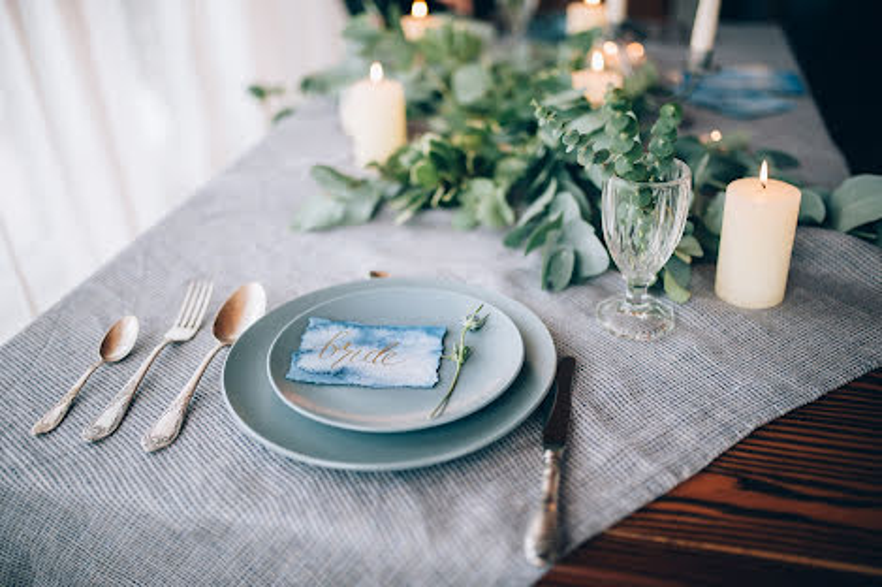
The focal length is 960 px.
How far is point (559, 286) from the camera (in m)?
0.933
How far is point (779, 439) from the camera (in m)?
0.749
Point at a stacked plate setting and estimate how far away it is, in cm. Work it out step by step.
Position in the image: (392, 411)
Edges: (226, 396), (553, 362)
Size in pixels = sqrt((553 - 226)^2 + (396 - 362)^2) = 329 px
Physical size: about 25.9 cm
Depth = focal length * physical size / size in pixels = 960 * 25.9 / 329 = 75.6 cm
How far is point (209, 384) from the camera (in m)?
0.815
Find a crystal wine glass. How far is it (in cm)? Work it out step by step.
Position in the image: (642, 249)
Edges: (630, 337), (676, 160)
Size in pixels = sqrt((676 - 630)^2 + (337 - 160)^2) = 183 px
Physical size: about 15.8 cm
Depth = focal length * physical size / size in pixels = 960 * 15.8 / 183 = 82.9 cm
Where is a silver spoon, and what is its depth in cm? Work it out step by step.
Position in the image: (226, 337)
Edges: (149, 450), (258, 285)
Size in pixels = sqrt((258 - 149)^2 + (450 - 285)^2) = 198 px
Physical size: about 18.4 cm
Depth = focal length * physical size / size in pixels = 960 * 18.4 / 198 = 89.2 cm
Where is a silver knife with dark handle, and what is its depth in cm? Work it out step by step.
Position in the image: (551, 471)
Edges: (538, 565), (567, 358)
Size in pixels = sqrt((567 - 538)^2 + (565 - 358)^2) = 209 px
Physical size: about 14.4 cm
Depth = focal length * physical size / size in pixels = 960 * 14.4 / 209 = 66.1 cm
